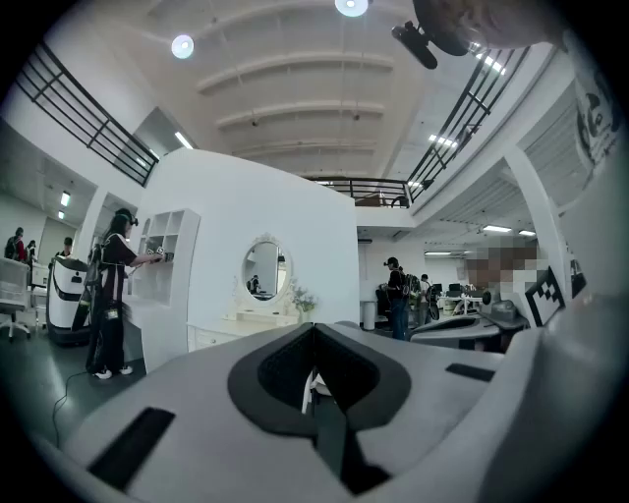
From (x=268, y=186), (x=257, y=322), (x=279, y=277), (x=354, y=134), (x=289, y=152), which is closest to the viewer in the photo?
(x=257, y=322)

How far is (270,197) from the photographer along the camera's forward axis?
1588mm

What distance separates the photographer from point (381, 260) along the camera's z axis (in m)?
4.225

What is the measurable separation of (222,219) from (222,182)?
0.593 meters

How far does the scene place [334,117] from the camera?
148.88 inches

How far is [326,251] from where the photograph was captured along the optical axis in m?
1.439

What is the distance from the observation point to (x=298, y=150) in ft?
16.231

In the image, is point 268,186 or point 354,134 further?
point 354,134

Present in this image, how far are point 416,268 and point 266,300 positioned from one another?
15.291ft

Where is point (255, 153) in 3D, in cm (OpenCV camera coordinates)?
(-229.4, -377.8, 486.8)

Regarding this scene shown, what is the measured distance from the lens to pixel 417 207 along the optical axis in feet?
9.480

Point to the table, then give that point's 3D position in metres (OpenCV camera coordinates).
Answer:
(232, 332), at (-0.584, 0.571, 0.901)

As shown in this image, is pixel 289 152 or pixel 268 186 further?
pixel 289 152

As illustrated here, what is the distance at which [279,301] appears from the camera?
1.313 metres

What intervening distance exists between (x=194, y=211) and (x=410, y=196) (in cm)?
444.7

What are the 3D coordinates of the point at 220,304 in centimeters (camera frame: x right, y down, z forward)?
(-96.9, 53.5, 133.7)

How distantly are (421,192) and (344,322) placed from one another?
12.424 feet

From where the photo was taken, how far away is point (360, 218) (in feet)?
10.666
